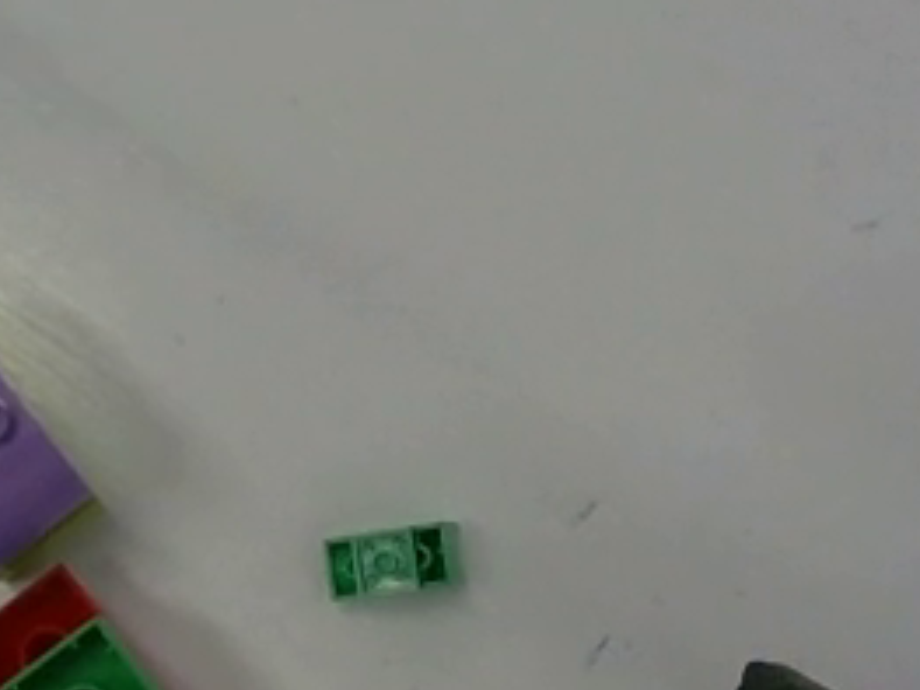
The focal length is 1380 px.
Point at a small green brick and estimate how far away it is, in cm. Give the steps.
Location: (393, 562)
Edges: (326, 570), (454, 553)
Apparent size = √((454 - 326)² + (570 - 553)²) = 129 px
Real size ≈ 3.4 cm
Depth = focal length × real size / apparent size = 1380 × 3.4 / 129 = 36.4 cm
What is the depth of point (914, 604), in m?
0.38
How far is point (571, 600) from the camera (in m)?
0.37
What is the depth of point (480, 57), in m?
0.37
